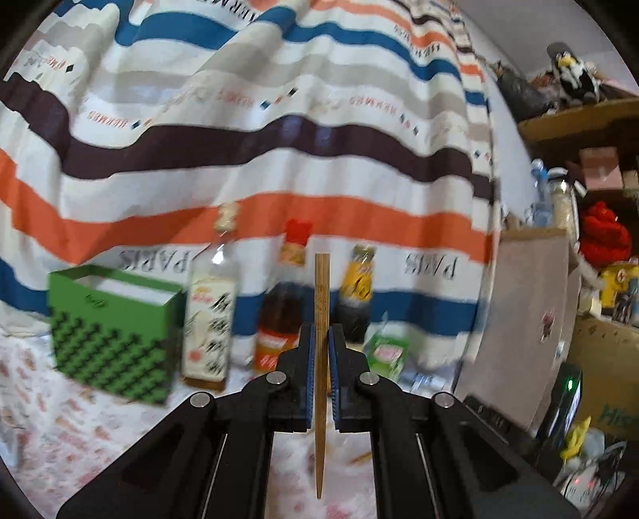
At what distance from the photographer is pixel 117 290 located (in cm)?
19.9

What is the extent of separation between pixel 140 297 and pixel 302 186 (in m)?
0.278

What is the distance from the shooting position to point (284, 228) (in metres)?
0.344

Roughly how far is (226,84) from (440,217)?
0.399 m

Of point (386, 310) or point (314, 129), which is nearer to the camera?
point (314, 129)

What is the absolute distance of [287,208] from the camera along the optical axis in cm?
35.2

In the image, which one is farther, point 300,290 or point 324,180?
point 324,180

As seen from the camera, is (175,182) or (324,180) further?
(324,180)

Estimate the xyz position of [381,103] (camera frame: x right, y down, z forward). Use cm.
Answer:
(11.0, -28.1, 34.5)

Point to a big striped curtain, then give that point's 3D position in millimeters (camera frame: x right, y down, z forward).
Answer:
(240,140), at (-125, -203, 344)

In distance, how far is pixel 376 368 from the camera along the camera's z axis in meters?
0.390

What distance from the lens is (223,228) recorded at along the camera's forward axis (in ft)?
0.956

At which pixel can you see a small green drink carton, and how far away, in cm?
(387, 353), 38.7 cm

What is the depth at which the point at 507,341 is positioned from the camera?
34.3 cm

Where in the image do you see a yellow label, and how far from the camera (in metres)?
(357, 295), 0.349 metres

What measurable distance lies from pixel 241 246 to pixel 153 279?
159mm

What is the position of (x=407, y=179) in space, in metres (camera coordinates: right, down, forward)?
(0.164, -0.158, 0.408)

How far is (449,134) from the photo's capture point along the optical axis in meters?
0.366

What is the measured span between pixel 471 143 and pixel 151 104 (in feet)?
2.046

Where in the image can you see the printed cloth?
(60,431)

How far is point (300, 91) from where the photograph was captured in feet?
1.052

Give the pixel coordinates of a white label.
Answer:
(209, 315)

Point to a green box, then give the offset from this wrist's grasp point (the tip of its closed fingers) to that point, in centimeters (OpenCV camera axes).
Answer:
[112, 335], offset (-22.3, 4.0, 5.8)
